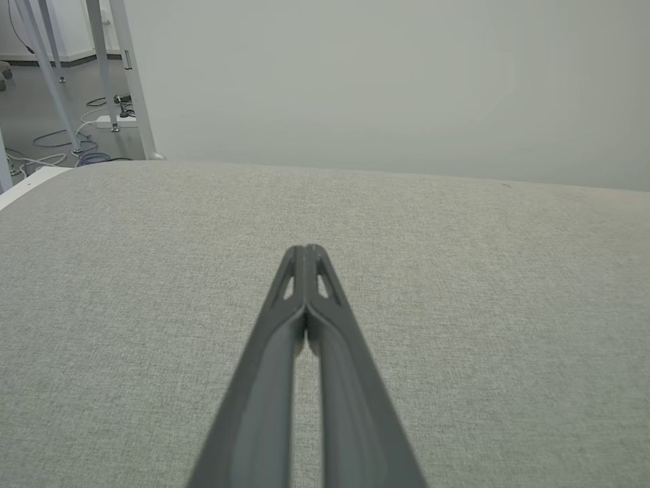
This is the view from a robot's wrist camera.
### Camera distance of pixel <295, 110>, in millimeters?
645

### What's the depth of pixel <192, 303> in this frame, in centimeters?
24.8

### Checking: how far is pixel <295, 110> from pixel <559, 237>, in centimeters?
48.7

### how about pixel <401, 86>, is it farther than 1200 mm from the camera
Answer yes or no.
No

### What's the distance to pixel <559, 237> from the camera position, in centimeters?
36.1

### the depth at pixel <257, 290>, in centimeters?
26.3

